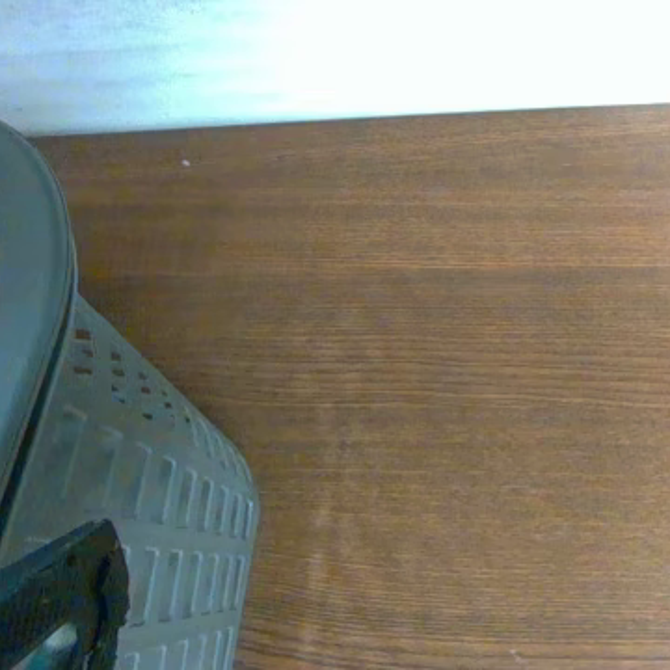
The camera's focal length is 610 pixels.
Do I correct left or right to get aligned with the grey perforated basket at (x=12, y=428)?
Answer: left
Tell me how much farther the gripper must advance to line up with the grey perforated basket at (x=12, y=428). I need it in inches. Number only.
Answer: 1.8
